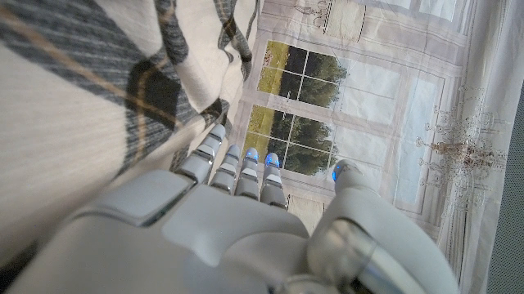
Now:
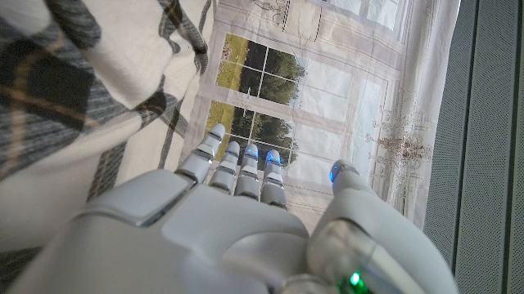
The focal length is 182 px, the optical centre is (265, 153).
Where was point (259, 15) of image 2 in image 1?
[299, 20]
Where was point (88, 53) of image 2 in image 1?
[178, 67]
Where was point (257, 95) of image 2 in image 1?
[296, 99]
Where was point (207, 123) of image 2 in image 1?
[249, 126]
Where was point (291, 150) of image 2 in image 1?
[331, 154]
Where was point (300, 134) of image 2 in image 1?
[341, 137]
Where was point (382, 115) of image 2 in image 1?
[437, 117]
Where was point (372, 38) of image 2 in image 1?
[426, 32]
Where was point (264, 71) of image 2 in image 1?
[304, 74]
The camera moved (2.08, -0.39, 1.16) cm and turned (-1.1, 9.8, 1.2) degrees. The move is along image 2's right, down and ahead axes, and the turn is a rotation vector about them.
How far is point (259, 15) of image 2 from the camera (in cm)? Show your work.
Same point in image 1: (299, 20)
Lens distortion: small, but non-square pixels can throw off triangulation
Depth ≈ 54.7 cm
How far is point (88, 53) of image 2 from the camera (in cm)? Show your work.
Same point in image 1: (178, 67)
Lens distortion: small, but non-square pixels can throw off triangulation
Depth ≈ 12.1 cm
